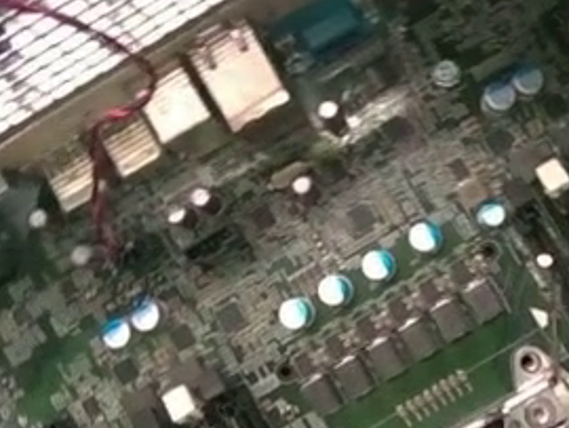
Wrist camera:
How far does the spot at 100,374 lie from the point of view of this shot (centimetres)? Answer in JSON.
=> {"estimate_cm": 24.7}
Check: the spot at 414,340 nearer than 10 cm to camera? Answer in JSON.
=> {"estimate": false}
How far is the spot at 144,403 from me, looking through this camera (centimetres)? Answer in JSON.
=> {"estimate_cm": 23.2}
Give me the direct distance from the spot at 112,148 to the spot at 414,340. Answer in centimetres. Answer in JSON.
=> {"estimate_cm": 9.6}
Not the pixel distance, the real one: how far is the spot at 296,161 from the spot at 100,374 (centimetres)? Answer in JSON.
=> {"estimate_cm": 8.2}
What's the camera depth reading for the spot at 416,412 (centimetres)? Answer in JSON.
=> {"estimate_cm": 22.8}
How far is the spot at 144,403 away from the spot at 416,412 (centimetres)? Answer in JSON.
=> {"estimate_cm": 7.3}
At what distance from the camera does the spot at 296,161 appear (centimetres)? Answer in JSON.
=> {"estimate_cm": 24.1}
